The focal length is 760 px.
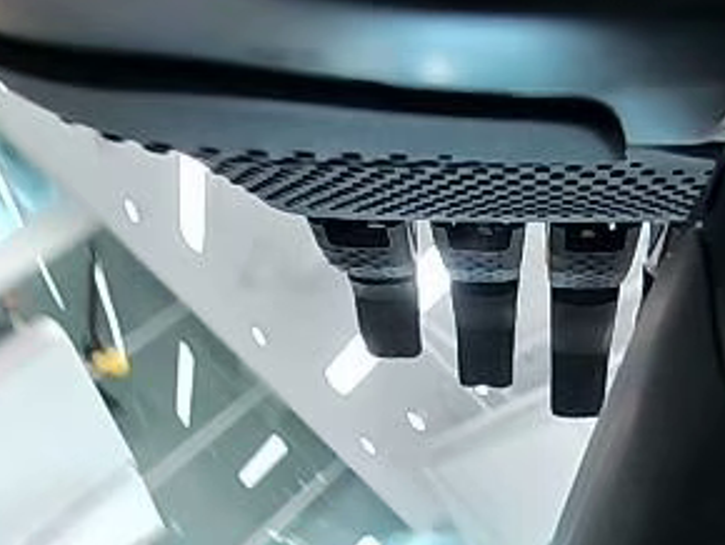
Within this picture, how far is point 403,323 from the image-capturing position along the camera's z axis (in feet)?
0.567

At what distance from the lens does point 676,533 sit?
0.058 m

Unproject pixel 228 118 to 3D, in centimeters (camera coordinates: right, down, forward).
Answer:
(-1.1, -1.3, 7.1)

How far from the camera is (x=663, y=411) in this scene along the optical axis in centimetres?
5.9

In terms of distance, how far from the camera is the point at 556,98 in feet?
0.197

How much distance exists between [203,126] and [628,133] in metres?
0.037

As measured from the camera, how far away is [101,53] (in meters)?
0.066

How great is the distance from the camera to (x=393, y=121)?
66 millimetres

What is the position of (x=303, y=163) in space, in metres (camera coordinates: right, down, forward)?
(-0.006, -0.012, 0.089)

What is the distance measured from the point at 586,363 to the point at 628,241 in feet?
0.174

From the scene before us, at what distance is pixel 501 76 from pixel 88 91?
33 millimetres

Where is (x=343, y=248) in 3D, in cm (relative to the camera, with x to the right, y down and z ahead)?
(-0.3, -0.4, 14.7)

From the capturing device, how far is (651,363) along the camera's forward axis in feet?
0.203

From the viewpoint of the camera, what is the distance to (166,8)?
6.0cm

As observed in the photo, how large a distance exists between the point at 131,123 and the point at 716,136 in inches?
1.97

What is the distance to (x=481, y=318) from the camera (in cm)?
18.1
